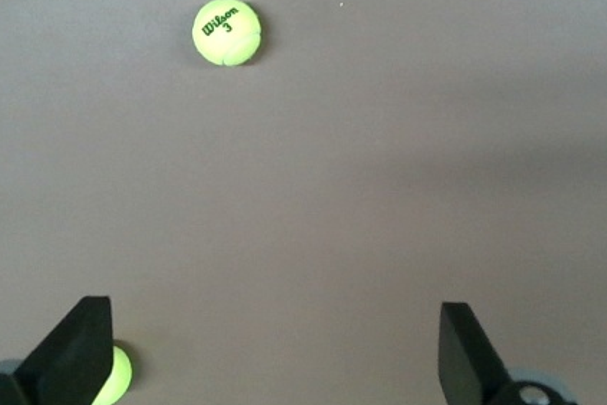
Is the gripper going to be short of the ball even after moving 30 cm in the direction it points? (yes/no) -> Yes.
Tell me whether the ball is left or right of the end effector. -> Left.
